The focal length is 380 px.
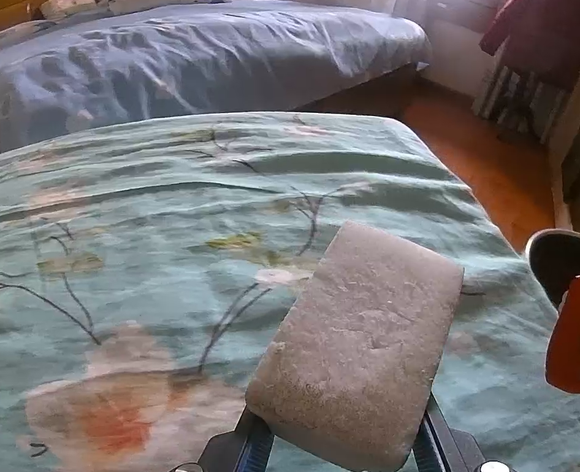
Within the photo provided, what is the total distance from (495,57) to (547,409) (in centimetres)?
243.3

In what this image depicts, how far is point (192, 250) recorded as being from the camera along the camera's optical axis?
216 mm

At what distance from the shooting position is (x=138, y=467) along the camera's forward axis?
118 mm

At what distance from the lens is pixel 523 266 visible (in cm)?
22.0

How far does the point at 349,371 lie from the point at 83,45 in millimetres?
592

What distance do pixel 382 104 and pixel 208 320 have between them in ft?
4.834

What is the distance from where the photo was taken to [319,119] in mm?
379

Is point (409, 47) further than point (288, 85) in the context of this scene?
Yes

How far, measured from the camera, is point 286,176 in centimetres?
28.4

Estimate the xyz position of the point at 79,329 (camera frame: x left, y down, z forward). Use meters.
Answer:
(0.108, 0.041, 0.167)

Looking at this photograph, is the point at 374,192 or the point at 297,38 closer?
the point at 374,192

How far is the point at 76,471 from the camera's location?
11.2 centimetres

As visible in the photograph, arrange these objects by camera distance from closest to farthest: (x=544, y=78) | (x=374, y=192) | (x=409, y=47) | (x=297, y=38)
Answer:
(x=374, y=192) < (x=297, y=38) < (x=409, y=47) < (x=544, y=78)

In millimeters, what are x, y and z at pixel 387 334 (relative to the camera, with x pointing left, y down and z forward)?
(-28, 28, 104)

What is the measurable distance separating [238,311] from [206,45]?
555 millimetres

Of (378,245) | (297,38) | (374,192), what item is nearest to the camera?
(378,245)

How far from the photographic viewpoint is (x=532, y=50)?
5.060 ft

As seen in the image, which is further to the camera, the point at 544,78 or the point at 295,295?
the point at 544,78

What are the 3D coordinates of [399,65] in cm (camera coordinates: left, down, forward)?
(-40.7, -69.9, 136.9)

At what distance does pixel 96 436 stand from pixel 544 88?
2561mm

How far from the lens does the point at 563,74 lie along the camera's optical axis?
152.0 cm

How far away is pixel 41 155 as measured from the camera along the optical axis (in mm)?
311

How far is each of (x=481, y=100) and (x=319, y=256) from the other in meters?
2.388
